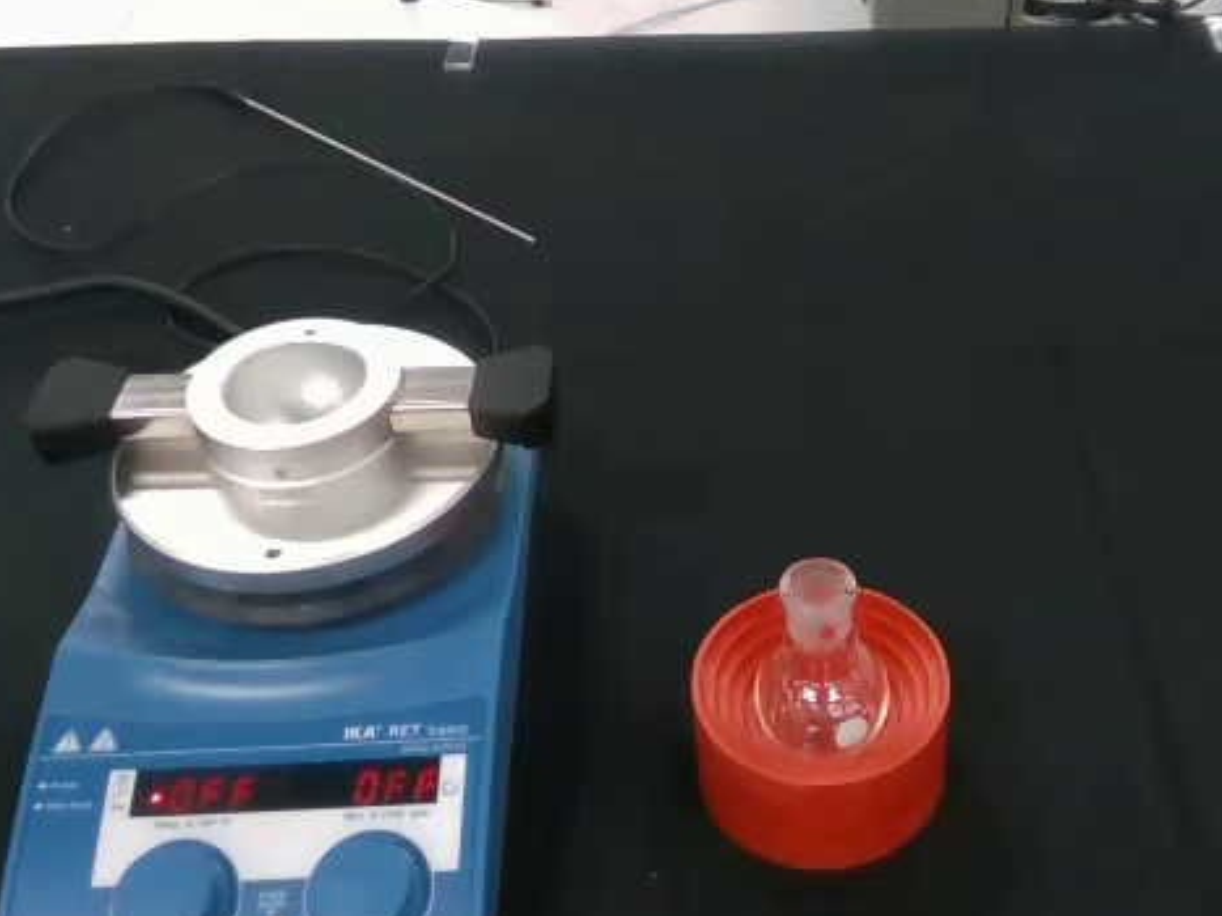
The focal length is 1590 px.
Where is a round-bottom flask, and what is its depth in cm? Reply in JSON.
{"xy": [825, 687], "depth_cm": 56.3}
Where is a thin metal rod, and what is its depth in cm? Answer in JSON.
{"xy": [438, 194], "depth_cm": 90.3}
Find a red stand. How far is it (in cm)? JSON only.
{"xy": [817, 770], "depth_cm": 55.2}
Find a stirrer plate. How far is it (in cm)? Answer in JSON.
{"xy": [268, 789], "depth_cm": 53.8}
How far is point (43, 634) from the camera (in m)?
0.654
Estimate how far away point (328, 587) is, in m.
0.570
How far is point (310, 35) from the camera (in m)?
2.652
